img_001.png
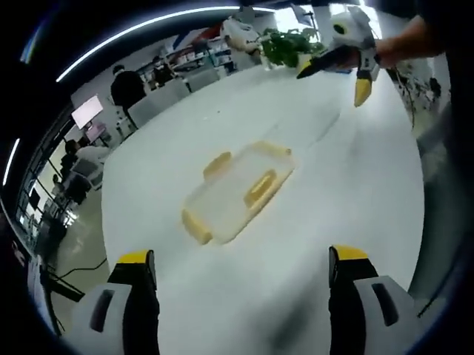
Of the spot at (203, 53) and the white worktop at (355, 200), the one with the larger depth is the spot at (203, 53).
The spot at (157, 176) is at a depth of 34.2 cm.
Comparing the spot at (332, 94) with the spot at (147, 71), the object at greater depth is the spot at (147, 71).
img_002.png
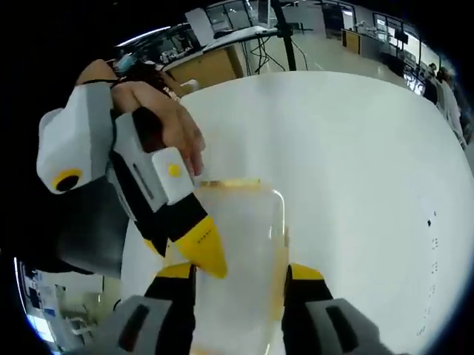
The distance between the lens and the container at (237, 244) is 19.8 cm.
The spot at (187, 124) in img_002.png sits 11.3 cm from the camera.
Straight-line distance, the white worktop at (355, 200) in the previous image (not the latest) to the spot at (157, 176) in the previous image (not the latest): 39.9 cm.
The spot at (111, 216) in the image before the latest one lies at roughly 29.9 cm from the camera.
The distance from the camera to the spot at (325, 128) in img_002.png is 24.0 cm.
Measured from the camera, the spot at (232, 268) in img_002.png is 18.4 cm away.
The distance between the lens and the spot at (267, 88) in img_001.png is 55.5 cm.
